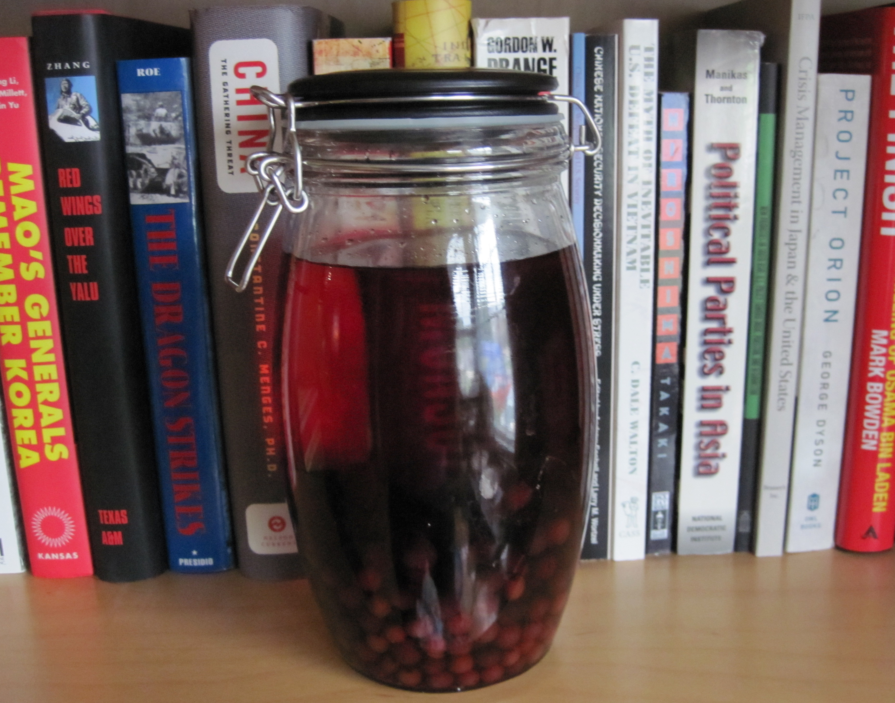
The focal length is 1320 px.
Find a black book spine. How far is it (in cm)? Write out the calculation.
Position in the image: (262, 300)
Edge pixels: (244, 10), (258, 578)
Span in the image = √((258 − 244)² + (578 − 10)²) = 568 px
True span ≈ 23.5 cm
Distance = focal length × true span / span in the image = 1320 × 23.5 / 568 = 54.6 cm
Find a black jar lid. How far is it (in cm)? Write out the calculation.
Position in the image: (423, 95)
Edge pixels: (292, 95), (555, 87)
Span in the image = √((555 − 292)² + (95 − 87)²) = 263 px
True span ≈ 8.7 cm
Distance = focal length × true span / span in the image = 1320 × 8.7 / 263 = 43.7 cm
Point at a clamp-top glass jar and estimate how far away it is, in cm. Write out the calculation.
Position in the image: (434, 365)
Edge pixels: (416, 74), (452, 687)
Span in the image = √((452 − 416)² + (687 − 74)²) = 614 px
True span ≈ 21.7 cm
Distance = focal length × true span / span in the image = 1320 × 21.7 / 614 = 46.7 cm
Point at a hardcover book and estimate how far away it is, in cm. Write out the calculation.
Position in the image: (103, 276)
Edge pixels: (85, 12), (125, 579)
Span in the image = √((125 − 85)² + (579 − 12)²) = 568 px
True span ≈ 23.7 cm
Distance = focal length × true span / span in the image = 1320 × 23.7 / 568 = 55.1 cm
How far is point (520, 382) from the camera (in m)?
0.461
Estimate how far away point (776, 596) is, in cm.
55.4
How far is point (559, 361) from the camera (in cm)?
47.2
